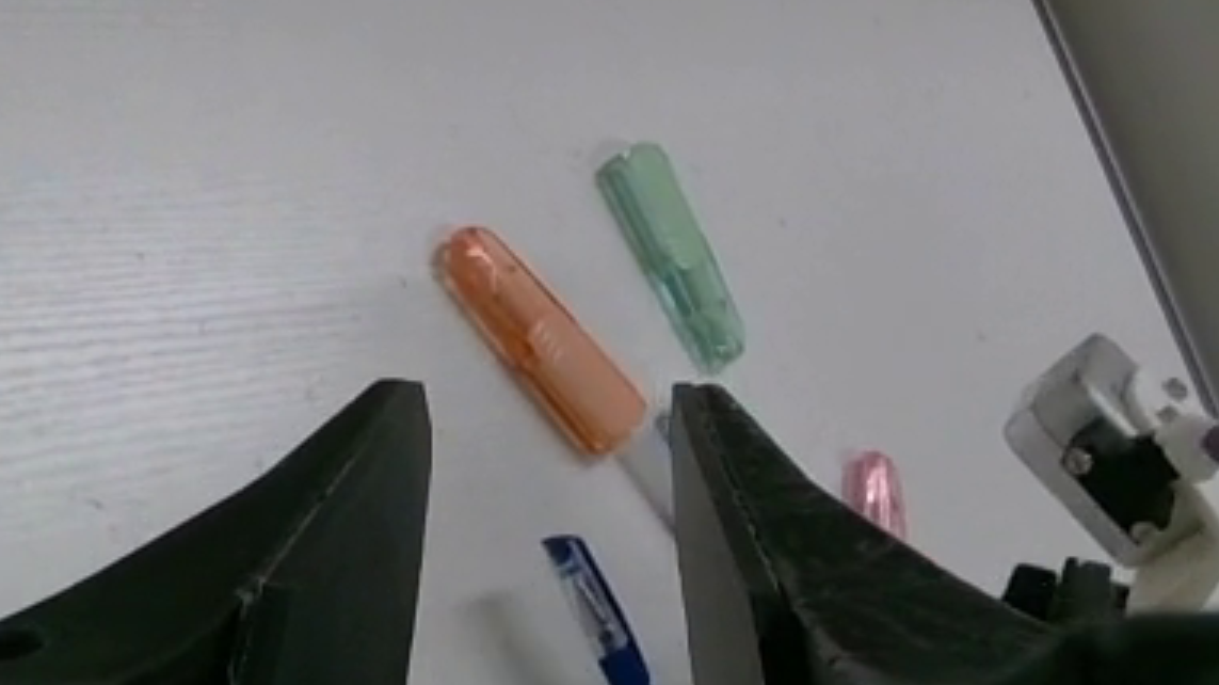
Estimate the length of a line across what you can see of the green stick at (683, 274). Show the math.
True size ≈ 8.5 cm
Edge pixels: (621, 149), (728, 364)
Apparent size = √((728 - 621)² + (364 - 149)²) = 240 px
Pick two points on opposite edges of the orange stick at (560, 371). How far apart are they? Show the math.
True size ≈ 2.9 cm
Edge pixels: (530, 399), (597, 339)
Apparent size = √((597 - 530)² + (399 - 339)²) = 90 px
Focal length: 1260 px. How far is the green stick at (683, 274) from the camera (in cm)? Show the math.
Depth = focal length · true size / apparent size = 1260 · 8.5 / 240 = 44.6 cm
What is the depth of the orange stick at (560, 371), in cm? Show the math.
Depth = focal length · true size / apparent size = 1260 · 2.9 / 90 = 40.6 cm
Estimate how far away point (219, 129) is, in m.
0.363
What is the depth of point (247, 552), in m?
0.092
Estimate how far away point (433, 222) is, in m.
0.398
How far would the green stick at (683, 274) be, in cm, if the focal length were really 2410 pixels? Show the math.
Depth = focal length · true size / apparent size = 2410 · 8.5 / 240 = 85.4 cm
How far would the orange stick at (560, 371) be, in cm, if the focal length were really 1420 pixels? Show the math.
Depth = focal length · true size / apparent size = 1420 · 2.9 / 90 = 45.8 cm
